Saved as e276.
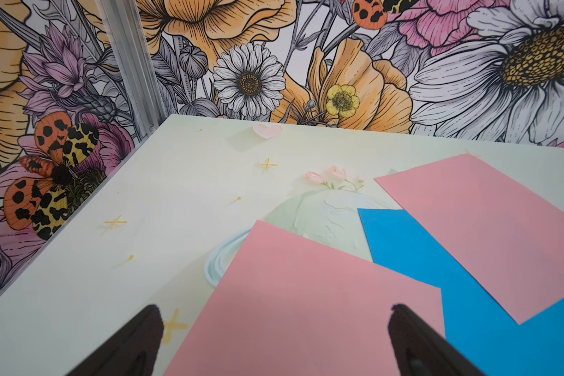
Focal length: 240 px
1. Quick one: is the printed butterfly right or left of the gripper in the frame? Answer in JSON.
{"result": "left"}
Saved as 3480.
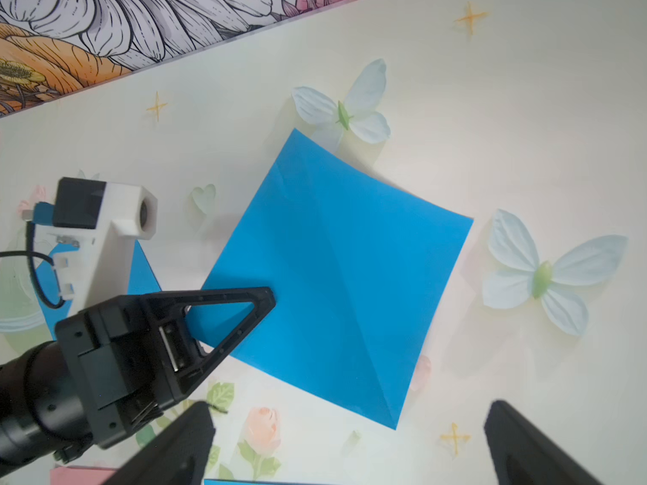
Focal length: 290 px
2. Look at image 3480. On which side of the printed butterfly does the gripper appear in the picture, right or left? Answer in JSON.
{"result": "left"}
